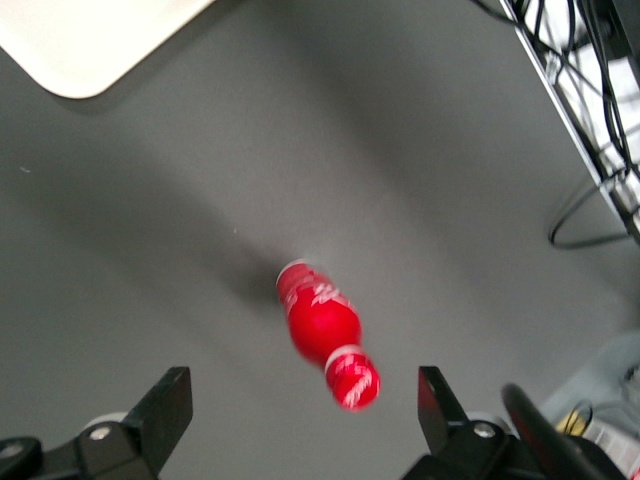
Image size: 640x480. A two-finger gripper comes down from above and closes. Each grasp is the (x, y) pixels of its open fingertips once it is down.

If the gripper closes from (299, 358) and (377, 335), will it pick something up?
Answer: Yes

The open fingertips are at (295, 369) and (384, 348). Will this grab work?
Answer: Yes

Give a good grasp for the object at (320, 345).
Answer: [[279, 355], [400, 345]]

